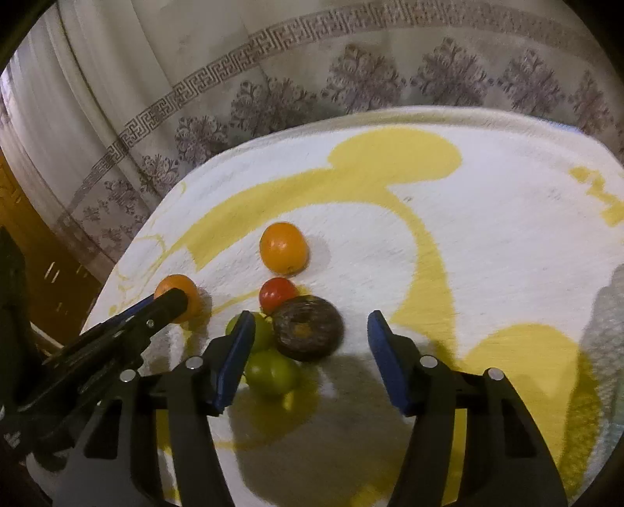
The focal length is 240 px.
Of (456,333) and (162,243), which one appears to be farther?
(162,243)

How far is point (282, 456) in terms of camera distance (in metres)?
0.102

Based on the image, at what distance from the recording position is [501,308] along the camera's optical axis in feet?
0.351

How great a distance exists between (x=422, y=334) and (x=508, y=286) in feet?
0.218

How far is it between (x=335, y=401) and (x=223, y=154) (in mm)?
413

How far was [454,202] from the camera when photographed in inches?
6.42

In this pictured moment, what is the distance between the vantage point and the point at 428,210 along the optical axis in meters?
0.169

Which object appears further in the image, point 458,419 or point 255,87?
point 255,87

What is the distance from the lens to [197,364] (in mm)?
72

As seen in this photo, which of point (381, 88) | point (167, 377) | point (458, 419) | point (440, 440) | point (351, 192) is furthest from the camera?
point (381, 88)

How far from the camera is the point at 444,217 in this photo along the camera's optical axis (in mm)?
159

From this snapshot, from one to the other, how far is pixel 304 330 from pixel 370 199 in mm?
125

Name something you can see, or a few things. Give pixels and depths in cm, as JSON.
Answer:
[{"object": "smooth orange", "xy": [284, 247], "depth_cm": 17.0}, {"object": "small red fruit", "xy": [278, 293], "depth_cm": 15.2}, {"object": "dark brown round fruit", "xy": [308, 333], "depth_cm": 12.6}]

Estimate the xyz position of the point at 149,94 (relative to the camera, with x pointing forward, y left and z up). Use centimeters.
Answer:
(32.7, 32.8, 33.1)

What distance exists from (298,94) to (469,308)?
389 mm

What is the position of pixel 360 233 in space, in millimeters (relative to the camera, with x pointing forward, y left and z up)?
(180, -39, 17)

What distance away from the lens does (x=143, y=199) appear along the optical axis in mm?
482

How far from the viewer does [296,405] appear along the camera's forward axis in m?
0.121
